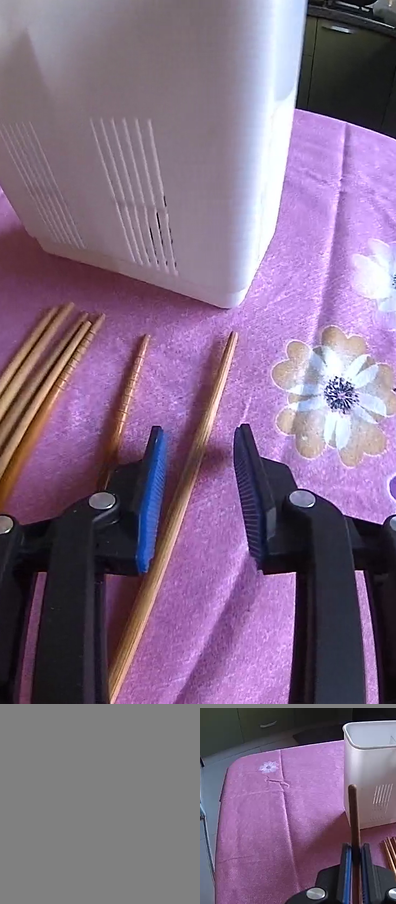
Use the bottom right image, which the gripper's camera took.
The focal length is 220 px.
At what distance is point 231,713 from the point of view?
5.232 ft

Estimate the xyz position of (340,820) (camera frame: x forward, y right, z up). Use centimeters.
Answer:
(36.1, 6.9, -2.4)

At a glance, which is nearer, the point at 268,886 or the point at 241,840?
the point at 268,886

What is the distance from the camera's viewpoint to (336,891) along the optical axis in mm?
84

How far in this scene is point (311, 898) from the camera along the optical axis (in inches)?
3.10

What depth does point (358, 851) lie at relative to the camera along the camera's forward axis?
11.6 cm

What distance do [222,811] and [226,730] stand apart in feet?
4.881

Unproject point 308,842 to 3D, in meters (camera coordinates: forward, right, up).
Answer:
(0.341, 0.015, -0.055)

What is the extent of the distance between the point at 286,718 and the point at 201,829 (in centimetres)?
112.5

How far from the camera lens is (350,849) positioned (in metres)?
0.115

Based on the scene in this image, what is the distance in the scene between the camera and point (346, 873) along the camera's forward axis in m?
0.092

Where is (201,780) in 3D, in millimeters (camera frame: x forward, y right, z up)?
(1682, -793, 193)

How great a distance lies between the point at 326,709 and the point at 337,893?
2015 mm

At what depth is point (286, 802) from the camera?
1.327ft

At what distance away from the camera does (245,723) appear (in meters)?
1.708

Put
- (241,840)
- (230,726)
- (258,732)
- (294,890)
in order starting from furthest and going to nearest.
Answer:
1. (258,732)
2. (230,726)
3. (241,840)
4. (294,890)

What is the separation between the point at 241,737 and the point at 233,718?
0.635 ft

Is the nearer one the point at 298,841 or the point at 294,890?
the point at 294,890

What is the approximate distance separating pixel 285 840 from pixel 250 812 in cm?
9.3

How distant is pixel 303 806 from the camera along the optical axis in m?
0.393

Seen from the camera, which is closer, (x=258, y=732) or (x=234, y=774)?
(x=234, y=774)

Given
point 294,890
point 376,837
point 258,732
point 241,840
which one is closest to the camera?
point 294,890

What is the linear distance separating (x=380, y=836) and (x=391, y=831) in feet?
0.072
